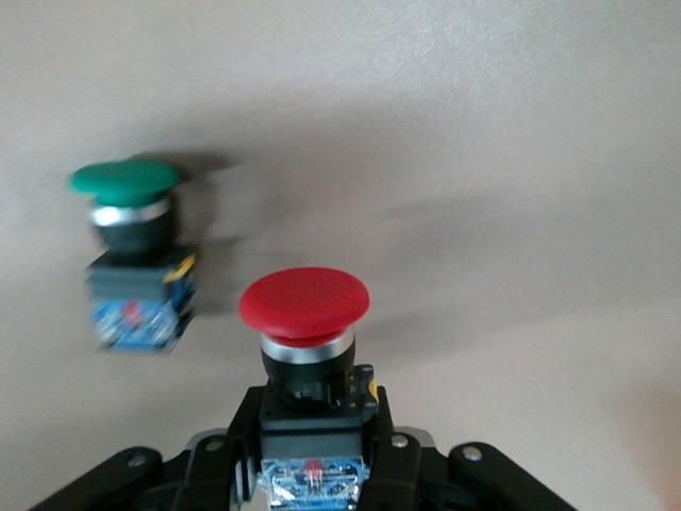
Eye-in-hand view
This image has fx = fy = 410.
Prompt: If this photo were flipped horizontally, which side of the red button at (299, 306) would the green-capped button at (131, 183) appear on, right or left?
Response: right

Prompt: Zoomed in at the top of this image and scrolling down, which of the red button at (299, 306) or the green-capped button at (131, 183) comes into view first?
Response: the green-capped button

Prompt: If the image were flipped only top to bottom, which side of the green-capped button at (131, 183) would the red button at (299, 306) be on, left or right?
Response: right

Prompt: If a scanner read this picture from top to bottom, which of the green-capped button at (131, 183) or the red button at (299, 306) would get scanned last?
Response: the red button

